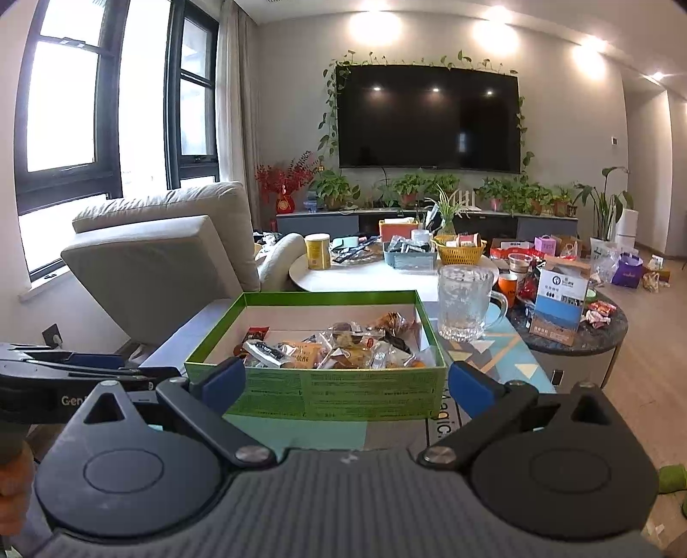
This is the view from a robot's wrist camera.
closer to viewer the surface at (565, 177) vs the snacks at pixel (330, 347): snacks at pixel (330, 347)
closer to viewer the dark side table at pixel (598, 339) vs the surface at (445, 82): dark side table at pixel (598, 339)
closer to viewer the surface at (492, 210) vs the surface at (153, 110): surface at (153, 110)
the surface at (463, 95) depth value (meters): 2.21
the surface at (462, 217) distance to camera (meters): 2.45
